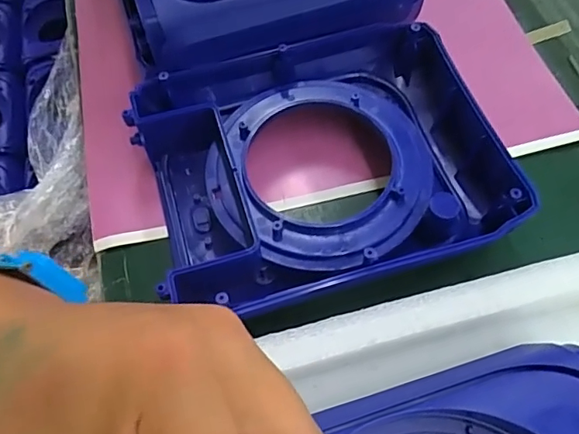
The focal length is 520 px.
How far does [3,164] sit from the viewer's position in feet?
3.35

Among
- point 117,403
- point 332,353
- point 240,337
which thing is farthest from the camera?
point 332,353

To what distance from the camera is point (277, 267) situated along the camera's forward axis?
1.036ft

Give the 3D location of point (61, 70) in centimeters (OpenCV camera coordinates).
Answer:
(-47.5, -30.5, 107.7)

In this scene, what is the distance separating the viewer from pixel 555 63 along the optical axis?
17.00 inches

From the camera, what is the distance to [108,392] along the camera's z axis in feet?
0.46

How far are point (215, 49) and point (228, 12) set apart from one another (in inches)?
1.02

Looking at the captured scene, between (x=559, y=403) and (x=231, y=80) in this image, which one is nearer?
(x=559, y=403)

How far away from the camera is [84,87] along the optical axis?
1.388ft

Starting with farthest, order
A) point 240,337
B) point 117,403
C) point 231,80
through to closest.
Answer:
1. point 231,80
2. point 240,337
3. point 117,403

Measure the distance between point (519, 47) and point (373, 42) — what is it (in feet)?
0.44

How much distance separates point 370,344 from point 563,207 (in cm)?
21.2

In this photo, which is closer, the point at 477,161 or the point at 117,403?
the point at 117,403

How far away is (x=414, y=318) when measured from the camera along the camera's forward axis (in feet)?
0.93

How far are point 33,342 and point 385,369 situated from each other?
0.20 meters

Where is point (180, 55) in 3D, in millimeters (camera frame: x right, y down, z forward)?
(-74, -109, 349)

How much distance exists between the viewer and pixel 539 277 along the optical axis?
0.962 ft

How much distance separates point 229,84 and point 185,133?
52 millimetres

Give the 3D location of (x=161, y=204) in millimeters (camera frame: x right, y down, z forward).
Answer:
(-91, -9, 369)

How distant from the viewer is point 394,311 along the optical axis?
0.934 feet

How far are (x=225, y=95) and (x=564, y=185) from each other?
10.38 inches

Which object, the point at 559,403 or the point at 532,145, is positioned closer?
the point at 559,403

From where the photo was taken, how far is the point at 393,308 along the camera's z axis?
0.937 ft
